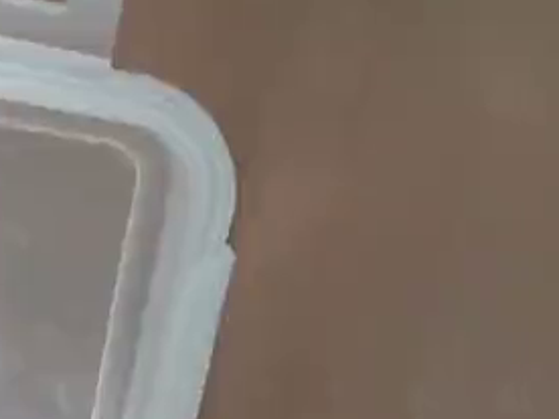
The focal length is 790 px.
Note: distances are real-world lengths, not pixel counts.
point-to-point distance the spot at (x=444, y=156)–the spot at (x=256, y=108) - 7.4 centimetres
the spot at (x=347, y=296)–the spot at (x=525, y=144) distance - 8.6 centimetres
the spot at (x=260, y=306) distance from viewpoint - 29.2 centimetres
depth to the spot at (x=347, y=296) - 30.2 centimetres
